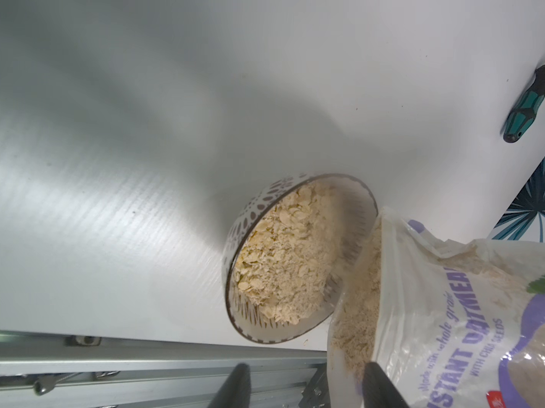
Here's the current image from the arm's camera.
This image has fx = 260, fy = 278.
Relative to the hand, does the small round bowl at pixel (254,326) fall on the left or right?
Left
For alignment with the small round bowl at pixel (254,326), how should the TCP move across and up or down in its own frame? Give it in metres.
Left 0.032 meters / down 0.037 meters
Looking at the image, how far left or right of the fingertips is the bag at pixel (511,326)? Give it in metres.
Right 0.109 meters
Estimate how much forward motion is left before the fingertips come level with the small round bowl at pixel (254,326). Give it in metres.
Around 0.056 meters
